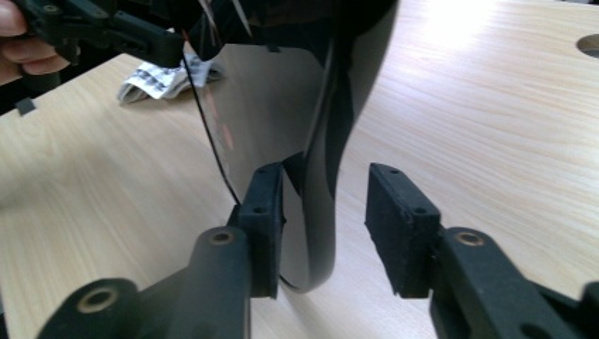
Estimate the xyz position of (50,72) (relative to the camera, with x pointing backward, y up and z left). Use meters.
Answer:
(-0.237, 0.075, 0.193)

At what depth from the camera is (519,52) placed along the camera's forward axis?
30.8 cm

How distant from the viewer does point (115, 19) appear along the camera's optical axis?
0.612 feet

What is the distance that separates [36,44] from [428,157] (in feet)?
0.969

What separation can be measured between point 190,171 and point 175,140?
0.177 feet

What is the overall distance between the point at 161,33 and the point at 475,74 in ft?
0.918

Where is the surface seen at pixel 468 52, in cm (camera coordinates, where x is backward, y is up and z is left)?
(-32.2, 12.3, -17.9)

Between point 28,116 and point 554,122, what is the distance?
594 millimetres

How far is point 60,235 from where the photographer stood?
10.18 inches

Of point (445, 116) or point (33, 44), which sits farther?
point (445, 116)

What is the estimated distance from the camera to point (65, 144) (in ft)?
1.143

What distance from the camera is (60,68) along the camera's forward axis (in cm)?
23.7

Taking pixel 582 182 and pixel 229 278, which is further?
pixel 582 182

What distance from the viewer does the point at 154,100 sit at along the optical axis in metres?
0.376

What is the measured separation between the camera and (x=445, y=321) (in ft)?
0.215

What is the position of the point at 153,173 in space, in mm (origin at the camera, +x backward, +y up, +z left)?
(-289, -4, 137)

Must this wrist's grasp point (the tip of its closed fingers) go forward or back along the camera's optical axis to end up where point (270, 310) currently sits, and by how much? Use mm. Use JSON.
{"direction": "forward", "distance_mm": 75}

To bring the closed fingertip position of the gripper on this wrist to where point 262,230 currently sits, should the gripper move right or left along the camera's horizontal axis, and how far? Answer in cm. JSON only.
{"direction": "left", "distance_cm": 1.8}

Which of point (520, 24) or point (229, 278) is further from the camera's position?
point (520, 24)

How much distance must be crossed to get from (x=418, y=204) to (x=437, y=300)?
2.3cm

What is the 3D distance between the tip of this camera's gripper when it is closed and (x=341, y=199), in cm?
12.1

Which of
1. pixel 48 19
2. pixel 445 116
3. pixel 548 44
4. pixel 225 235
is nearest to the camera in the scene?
pixel 225 235

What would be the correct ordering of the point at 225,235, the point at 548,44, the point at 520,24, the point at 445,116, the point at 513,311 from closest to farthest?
the point at 513,311
the point at 225,235
the point at 445,116
the point at 548,44
the point at 520,24

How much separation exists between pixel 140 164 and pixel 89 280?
0.116 metres

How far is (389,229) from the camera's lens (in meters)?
0.086

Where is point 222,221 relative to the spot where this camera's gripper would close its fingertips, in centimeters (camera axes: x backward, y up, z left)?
(-12.5, -3.4, 6.8)

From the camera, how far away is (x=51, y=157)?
1.105 feet
